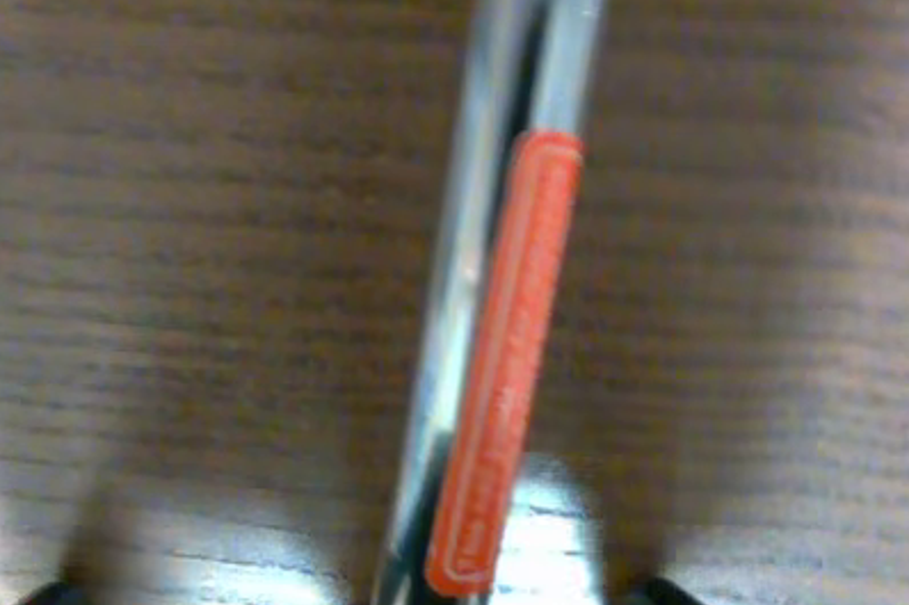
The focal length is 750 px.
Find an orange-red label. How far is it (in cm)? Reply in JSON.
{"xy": [512, 325], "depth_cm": 5.1}
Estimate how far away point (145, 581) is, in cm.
9.7
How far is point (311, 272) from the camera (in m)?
0.081
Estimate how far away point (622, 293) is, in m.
0.081
